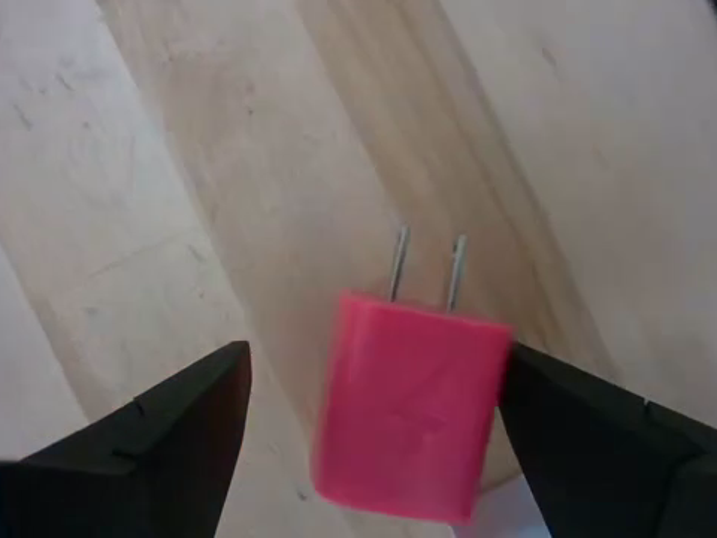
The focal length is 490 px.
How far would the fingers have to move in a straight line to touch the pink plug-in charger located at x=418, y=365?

2.4 centimetres.

